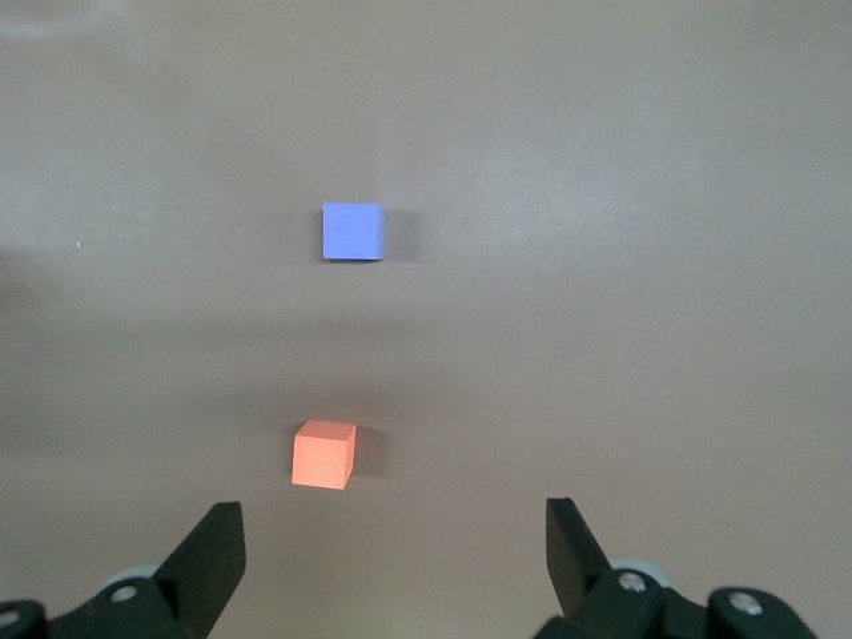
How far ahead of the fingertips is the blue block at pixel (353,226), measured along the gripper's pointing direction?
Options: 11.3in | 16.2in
16.2in
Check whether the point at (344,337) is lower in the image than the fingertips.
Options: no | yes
no
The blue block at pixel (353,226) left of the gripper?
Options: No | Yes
Yes
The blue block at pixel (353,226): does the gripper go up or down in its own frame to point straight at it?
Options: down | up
up
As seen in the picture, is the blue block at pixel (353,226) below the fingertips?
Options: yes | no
no
